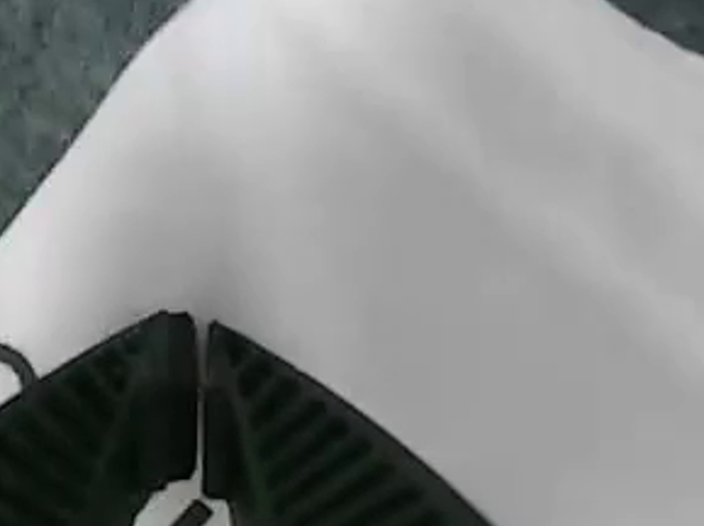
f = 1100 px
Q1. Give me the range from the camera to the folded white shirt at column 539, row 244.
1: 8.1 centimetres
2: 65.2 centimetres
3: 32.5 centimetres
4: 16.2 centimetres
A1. 4

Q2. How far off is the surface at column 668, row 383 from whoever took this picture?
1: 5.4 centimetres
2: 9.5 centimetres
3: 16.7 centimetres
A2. 3

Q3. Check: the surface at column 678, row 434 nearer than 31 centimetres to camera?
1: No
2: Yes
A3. 2

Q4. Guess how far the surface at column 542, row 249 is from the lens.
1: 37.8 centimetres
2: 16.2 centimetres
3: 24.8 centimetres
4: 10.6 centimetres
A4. 2

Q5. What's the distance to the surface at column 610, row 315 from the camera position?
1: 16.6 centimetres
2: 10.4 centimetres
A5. 1

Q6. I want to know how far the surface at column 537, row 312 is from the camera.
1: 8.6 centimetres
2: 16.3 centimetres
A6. 2

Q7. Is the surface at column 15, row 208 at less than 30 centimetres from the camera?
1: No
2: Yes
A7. 2

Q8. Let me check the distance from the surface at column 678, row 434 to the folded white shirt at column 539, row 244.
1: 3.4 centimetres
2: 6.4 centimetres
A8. 1

